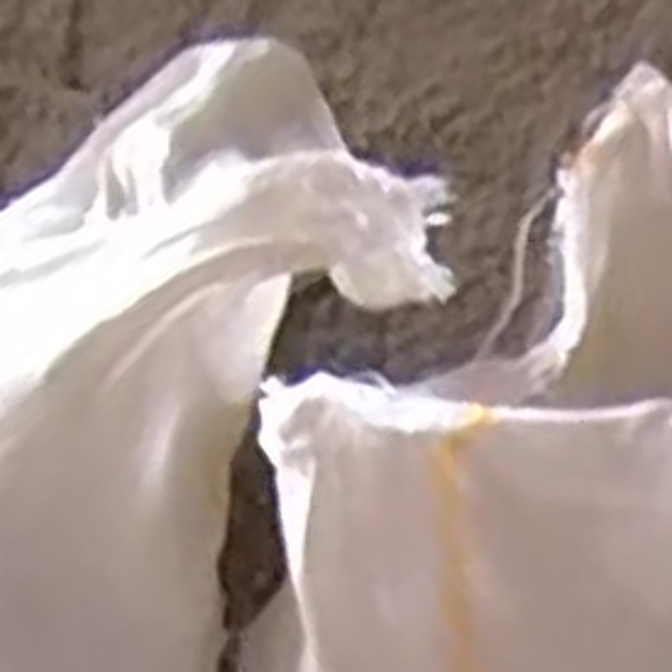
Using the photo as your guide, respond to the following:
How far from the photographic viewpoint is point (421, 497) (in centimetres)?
69.4

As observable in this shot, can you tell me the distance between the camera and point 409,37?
1200 millimetres

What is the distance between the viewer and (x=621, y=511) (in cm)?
74.8

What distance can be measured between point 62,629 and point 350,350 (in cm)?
57.5

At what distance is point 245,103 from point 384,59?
330 millimetres

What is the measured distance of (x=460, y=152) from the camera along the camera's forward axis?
1.217m

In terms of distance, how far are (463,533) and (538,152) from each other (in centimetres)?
55.8

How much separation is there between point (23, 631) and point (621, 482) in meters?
0.281

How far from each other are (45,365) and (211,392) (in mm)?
100

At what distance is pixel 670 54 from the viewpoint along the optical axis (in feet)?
3.791

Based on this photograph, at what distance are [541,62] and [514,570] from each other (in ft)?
1.764

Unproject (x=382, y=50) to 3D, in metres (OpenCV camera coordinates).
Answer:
(0.032, -0.202, 1.206)

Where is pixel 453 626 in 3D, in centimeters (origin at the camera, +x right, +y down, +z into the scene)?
(5.2, 12.8, 73.1)

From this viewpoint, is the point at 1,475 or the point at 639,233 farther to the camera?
the point at 639,233

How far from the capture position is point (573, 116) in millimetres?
1195

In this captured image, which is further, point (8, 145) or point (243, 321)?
point (8, 145)

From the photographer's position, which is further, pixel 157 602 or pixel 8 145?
pixel 8 145

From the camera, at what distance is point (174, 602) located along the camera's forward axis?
31.82 inches

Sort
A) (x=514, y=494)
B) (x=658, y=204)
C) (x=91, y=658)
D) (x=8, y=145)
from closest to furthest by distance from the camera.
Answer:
1. (x=514, y=494)
2. (x=91, y=658)
3. (x=658, y=204)
4. (x=8, y=145)

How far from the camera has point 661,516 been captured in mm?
763

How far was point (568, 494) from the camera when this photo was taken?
2.388ft

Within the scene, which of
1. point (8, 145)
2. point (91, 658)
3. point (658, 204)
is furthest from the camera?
point (8, 145)

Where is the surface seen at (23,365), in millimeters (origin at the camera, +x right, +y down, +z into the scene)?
(-136, 12, 716)
